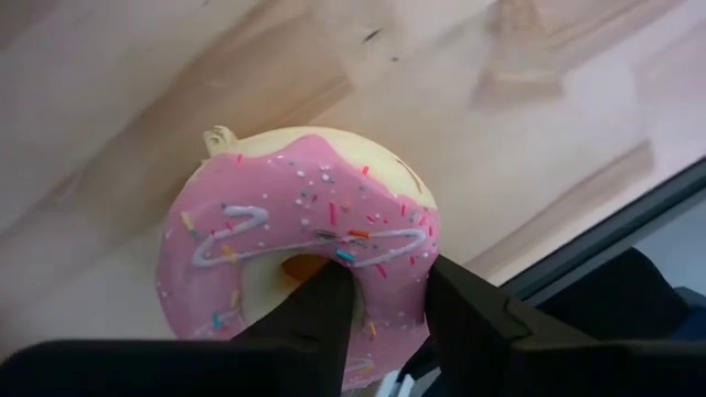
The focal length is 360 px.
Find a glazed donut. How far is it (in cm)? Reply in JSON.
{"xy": [300, 189], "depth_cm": 7.8}
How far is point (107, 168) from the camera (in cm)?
10.3
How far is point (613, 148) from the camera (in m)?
0.129
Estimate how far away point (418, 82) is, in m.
0.109
